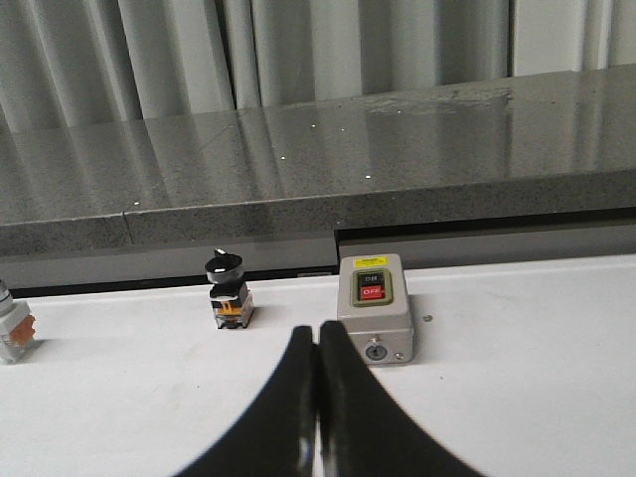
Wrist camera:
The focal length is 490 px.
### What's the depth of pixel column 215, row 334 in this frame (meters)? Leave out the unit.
0.464

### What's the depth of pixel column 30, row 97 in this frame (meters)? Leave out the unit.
1.156

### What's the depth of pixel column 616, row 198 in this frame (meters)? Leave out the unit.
0.468

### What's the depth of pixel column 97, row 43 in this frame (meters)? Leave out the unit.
1.080

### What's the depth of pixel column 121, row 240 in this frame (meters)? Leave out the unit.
0.534

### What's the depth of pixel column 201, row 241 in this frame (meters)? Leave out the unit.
0.537

